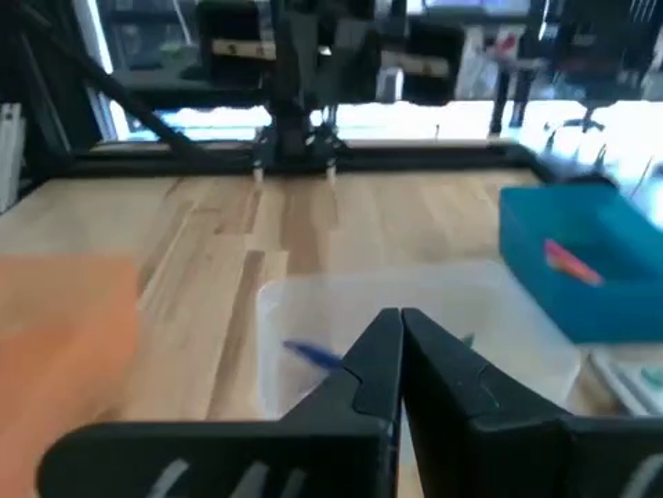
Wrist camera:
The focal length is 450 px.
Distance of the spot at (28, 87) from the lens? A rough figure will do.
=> 62 centimetres or so.
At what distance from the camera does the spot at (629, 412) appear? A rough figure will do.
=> It's 28 centimetres away.
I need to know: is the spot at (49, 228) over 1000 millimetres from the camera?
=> no
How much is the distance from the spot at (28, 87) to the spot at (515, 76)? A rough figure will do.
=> approx 237 centimetres
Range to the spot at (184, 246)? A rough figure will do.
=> I'd estimate 51 centimetres.
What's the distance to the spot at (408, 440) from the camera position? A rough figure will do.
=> Roughly 28 centimetres.
